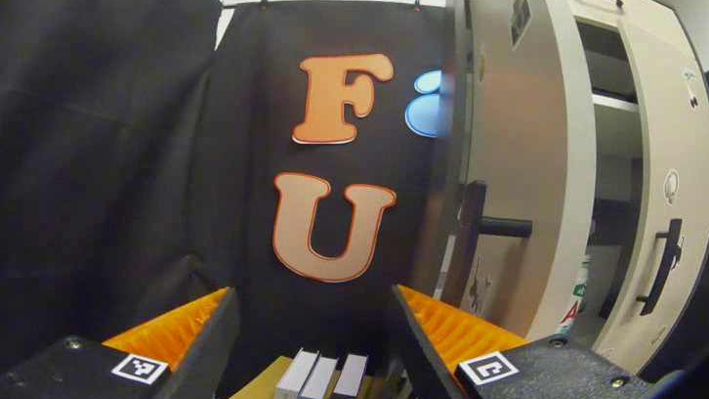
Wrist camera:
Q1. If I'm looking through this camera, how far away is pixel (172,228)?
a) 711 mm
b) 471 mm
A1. a

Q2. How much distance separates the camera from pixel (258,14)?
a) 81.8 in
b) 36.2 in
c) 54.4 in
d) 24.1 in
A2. b

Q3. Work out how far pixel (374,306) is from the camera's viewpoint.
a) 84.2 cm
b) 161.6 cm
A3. a

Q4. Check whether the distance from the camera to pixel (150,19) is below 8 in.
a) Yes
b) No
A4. b

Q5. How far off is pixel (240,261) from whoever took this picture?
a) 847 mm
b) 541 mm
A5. a

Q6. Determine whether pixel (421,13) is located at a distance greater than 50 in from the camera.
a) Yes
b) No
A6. b

